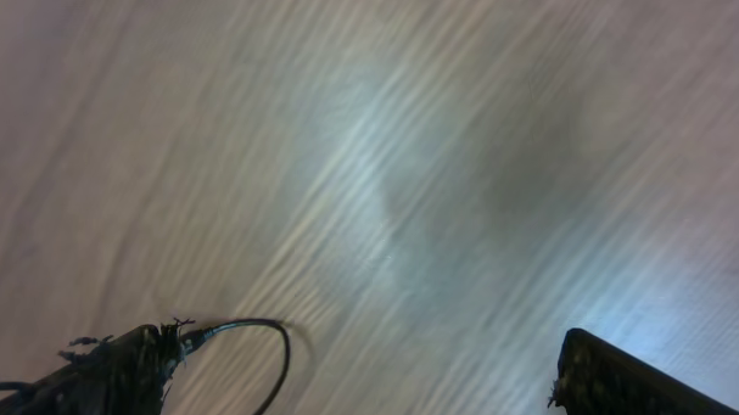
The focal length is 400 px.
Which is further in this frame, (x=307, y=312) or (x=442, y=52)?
(x=307, y=312)

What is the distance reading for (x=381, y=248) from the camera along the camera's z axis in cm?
30.3

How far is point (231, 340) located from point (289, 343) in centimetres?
5.1

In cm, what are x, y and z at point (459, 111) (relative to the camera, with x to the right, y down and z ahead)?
(6.4, -6.8, 28.0)

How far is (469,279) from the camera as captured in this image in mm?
295

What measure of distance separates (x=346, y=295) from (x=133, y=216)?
196 millimetres

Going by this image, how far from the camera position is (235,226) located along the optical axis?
32.1 cm

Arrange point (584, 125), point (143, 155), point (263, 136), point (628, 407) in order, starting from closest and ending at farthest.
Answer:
point (628, 407) → point (584, 125) → point (263, 136) → point (143, 155)

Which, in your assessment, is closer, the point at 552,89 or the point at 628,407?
the point at 628,407

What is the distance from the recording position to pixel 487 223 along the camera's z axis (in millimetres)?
287

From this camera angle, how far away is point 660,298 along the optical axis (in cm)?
27.4

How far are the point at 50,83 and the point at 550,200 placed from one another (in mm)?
418

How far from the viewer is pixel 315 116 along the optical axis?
11.73 inches

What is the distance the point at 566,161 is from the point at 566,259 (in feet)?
0.230

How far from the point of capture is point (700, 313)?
0.887 feet

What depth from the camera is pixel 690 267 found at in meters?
0.267

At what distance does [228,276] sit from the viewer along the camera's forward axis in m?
0.329

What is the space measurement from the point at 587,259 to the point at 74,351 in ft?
1.472

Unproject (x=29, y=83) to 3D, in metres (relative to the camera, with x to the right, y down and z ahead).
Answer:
(-0.294, -0.108, 0.337)

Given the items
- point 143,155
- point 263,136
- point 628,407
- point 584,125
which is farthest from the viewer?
point 143,155

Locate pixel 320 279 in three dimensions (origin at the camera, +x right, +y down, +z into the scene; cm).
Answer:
(-3.9, 5.7, 31.5)

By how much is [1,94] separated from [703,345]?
59.3 centimetres

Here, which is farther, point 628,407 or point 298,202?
point 298,202
